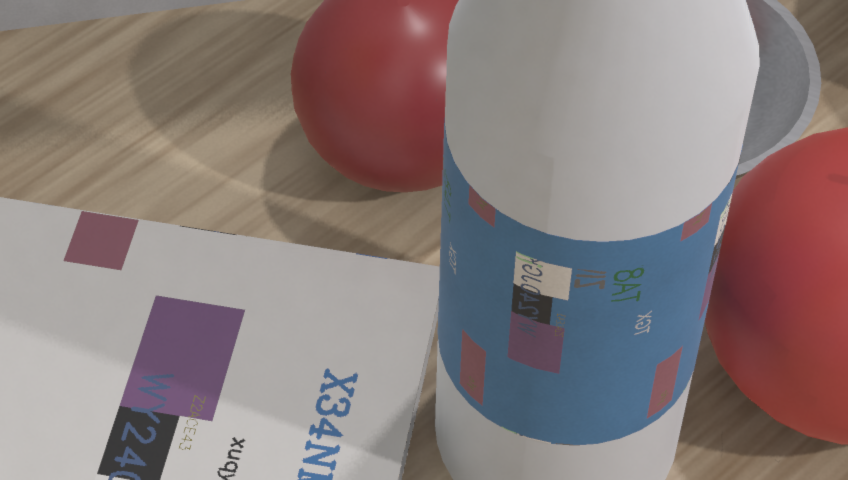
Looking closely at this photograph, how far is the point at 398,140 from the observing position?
500 mm

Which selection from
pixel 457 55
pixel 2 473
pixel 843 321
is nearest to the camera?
pixel 457 55

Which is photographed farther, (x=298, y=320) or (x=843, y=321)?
(x=298, y=320)

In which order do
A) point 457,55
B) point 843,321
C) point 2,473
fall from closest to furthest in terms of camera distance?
point 457,55, point 843,321, point 2,473

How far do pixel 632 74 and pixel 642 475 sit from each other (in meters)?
0.14

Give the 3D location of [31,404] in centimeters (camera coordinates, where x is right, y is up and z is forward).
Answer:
(-9.5, -4.0, 48.5)

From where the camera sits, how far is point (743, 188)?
0.47m

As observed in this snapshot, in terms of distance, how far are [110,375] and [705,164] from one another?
17.9 centimetres

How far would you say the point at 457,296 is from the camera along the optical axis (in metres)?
0.43

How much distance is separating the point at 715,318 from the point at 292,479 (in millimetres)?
107

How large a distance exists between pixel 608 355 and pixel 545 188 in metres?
0.06

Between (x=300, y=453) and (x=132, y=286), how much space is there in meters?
0.07

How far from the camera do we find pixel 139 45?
0.57 m

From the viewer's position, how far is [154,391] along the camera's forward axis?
1.601ft

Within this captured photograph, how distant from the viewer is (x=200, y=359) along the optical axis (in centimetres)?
49.4

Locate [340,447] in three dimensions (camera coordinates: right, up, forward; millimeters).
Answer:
(-20, -50, 479)

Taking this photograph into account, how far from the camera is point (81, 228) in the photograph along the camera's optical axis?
518 millimetres

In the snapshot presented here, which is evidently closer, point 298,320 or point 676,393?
point 676,393

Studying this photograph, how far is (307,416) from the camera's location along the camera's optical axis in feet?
1.59

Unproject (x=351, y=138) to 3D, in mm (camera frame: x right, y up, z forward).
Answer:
(-18, 26, 503)

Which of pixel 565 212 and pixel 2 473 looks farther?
pixel 2 473

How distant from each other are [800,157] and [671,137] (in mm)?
107

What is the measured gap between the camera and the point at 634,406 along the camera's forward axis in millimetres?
437
